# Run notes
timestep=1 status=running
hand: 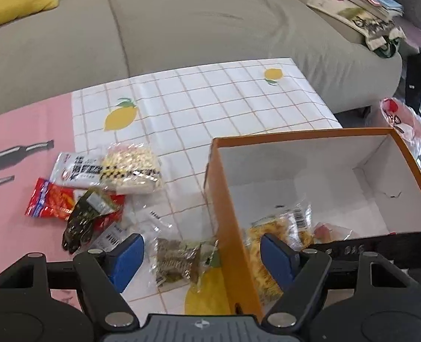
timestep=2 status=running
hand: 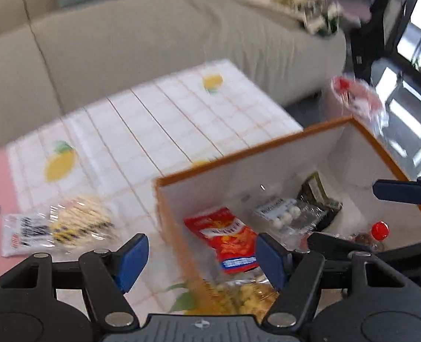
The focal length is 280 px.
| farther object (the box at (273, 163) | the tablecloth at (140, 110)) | the tablecloth |
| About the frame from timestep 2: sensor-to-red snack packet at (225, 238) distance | 29 centimetres |
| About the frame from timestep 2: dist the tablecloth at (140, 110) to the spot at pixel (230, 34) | 38 centimetres |
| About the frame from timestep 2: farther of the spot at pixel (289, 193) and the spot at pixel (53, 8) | the spot at pixel (53, 8) |
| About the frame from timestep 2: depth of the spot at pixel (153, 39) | 62 centimetres |
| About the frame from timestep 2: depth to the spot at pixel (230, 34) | 68 centimetres |
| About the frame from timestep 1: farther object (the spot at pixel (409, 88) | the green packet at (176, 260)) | the spot at pixel (409, 88) |
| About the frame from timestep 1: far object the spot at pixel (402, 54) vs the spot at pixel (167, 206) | the spot at pixel (402, 54) |
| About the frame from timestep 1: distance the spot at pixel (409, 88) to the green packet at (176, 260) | 130 centimetres |
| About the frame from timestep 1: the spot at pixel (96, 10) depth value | 68 centimetres |
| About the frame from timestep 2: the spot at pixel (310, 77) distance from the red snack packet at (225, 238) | 79 centimetres |
